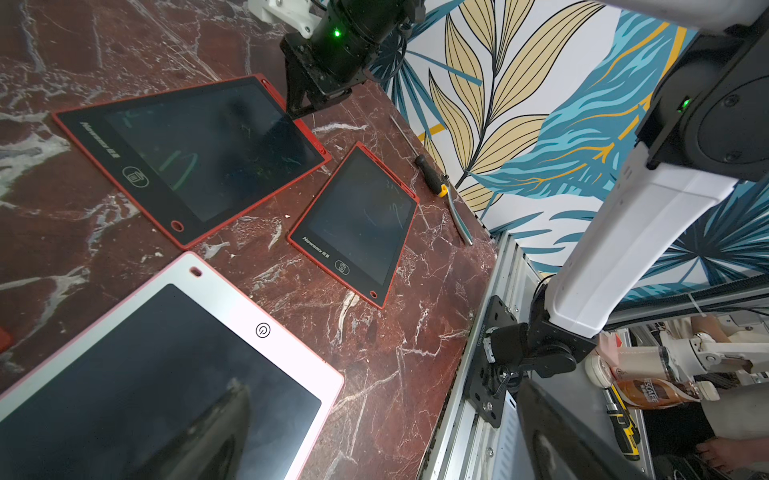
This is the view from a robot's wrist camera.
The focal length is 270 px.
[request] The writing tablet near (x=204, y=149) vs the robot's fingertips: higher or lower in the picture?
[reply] Higher.
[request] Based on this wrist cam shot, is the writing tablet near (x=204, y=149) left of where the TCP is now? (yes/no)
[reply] Yes.
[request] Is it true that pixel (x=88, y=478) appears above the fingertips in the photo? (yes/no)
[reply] No.
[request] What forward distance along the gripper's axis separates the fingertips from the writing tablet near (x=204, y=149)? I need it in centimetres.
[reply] 23.3 cm.
